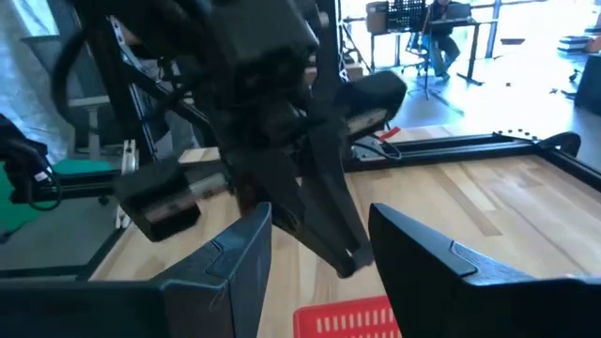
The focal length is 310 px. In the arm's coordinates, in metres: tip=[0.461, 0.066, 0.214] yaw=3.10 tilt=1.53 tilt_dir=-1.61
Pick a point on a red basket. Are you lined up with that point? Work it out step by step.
Red basket: at (360, 318)
Where the gripper would land, going straight down: below the picture
Error right in the picture ≈ 0.025 m
Error up in the picture ≈ 0.097 m
Picture right, in the arm's axes = (cos(yaw), sin(yaw)) = (cos(3.10), sin(3.10)) = (-0.999, 0.042)
Picture up, in the arm's axes = (-sin(yaw), cos(yaw)) = (-0.042, -0.999)
Move = error right × picture right + error up × picture up = 0.025 × (-0.999, 0.042) + 0.097 × (-0.042, -0.999) = (-0.029, -0.096) m
Goal = tip + move = (0.461, 0.066) + (-0.029, -0.096) = (0.432, -0.030) m
Length of the move = √((-0.029)² + (-0.096)²) = 0.100 m
Lined up (within 0.02 m)? 0.100 ≥ 0.02, so no
